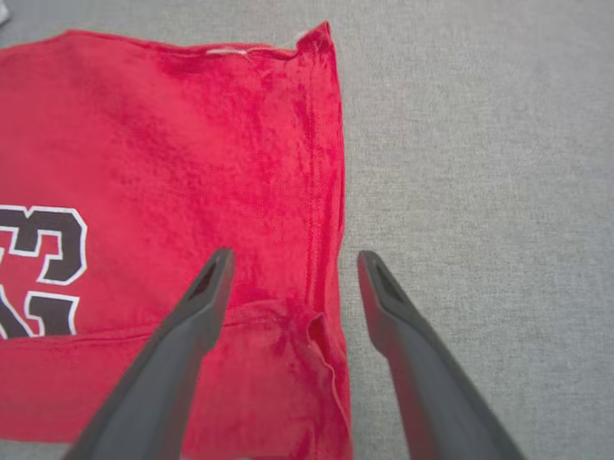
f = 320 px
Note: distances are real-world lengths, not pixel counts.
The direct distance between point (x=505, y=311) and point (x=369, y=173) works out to 10 centimetres.
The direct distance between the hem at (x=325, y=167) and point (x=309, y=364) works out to 11 centimetres.
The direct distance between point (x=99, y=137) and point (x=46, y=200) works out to 5 centimetres.
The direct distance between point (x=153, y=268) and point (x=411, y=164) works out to 16 centimetres.
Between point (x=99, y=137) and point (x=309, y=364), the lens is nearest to point (x=309, y=364).
